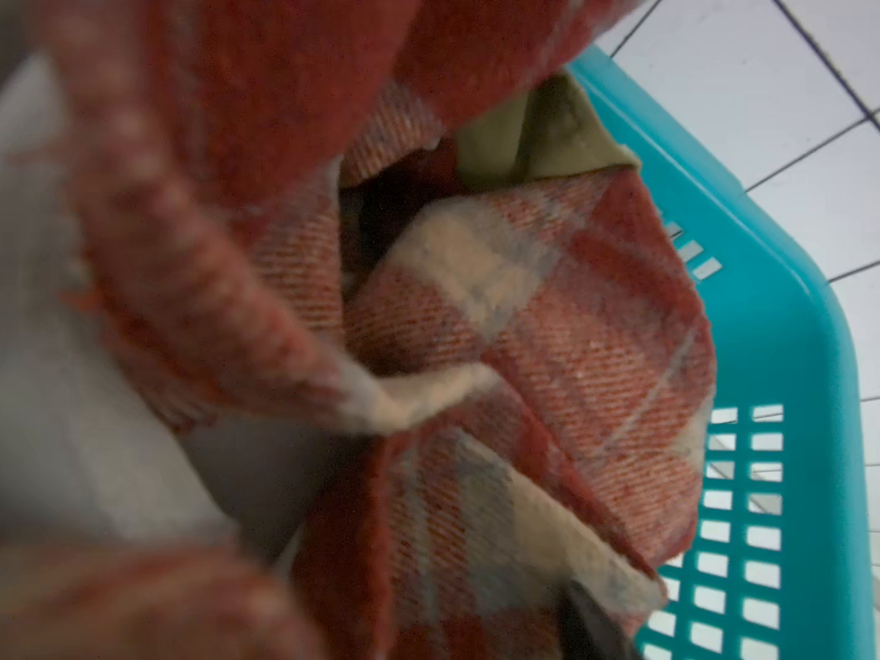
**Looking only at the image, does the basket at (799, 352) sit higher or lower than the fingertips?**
Higher.

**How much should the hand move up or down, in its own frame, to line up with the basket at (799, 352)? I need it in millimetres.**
24 millimetres up.

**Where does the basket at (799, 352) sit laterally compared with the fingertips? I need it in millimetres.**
141 millimetres right.

